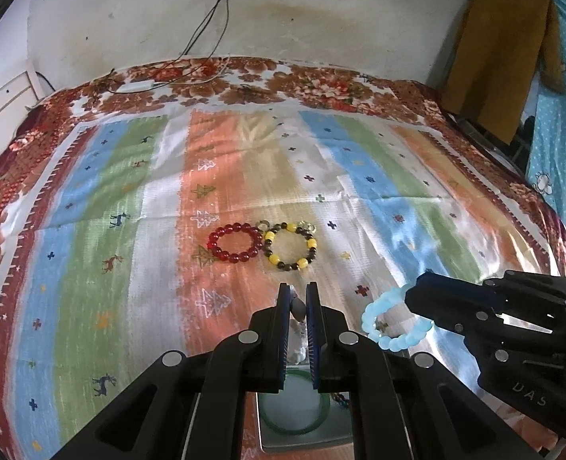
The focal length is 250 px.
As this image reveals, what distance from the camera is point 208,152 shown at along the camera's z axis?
474 millimetres

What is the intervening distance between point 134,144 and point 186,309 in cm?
42.5

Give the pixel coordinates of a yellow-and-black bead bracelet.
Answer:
(291, 246)

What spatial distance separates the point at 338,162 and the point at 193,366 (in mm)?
502

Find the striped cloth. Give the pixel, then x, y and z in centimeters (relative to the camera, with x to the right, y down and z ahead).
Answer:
[106, 248], at (-25.9, 2.5, 28.8)

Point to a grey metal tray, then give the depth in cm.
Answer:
(277, 438), 17.4 cm

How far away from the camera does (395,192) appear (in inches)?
18.73

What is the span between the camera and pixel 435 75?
1.00 metres

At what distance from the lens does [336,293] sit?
0.30m

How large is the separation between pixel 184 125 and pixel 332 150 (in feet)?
1.21

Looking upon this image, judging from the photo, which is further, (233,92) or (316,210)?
(233,92)

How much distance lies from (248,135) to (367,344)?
550mm

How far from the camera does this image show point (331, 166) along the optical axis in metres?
0.49

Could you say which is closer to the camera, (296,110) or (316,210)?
(316,210)

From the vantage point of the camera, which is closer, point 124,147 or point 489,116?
point 124,147

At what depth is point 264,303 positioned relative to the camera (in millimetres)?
279

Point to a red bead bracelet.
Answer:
(235, 243)

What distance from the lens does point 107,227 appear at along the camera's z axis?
0.31m

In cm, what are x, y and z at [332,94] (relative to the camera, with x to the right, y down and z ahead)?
(18.4, -51.7, 82.0)

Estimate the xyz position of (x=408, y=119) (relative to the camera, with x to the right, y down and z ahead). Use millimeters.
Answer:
(528, -475, 868)

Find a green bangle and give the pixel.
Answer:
(295, 427)

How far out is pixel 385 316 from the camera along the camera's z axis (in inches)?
11.08

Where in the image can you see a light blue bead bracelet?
(393, 322)
